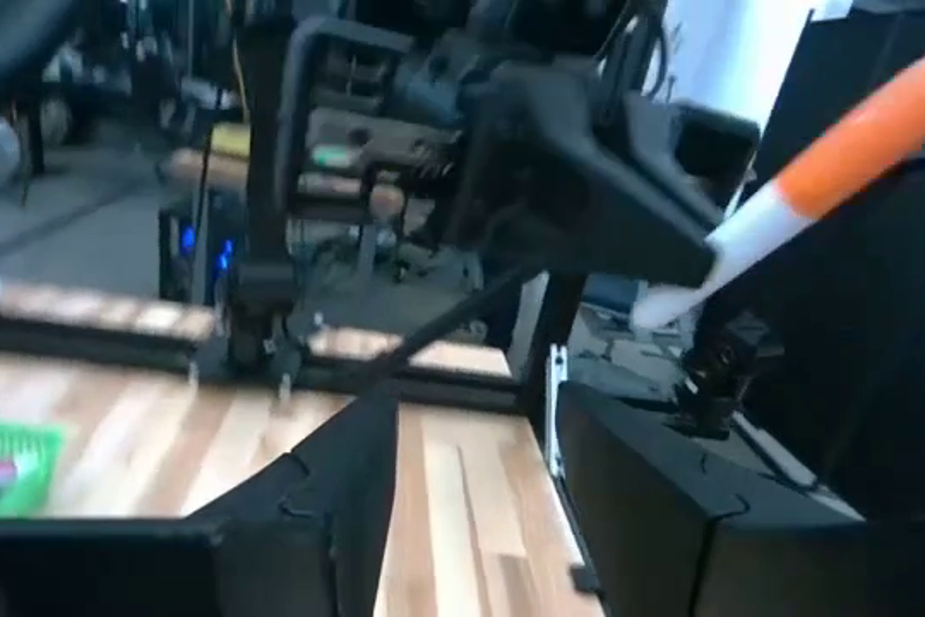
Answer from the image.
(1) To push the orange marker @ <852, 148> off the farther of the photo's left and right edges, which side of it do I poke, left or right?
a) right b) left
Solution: a
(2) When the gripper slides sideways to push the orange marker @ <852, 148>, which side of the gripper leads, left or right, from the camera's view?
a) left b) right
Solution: b
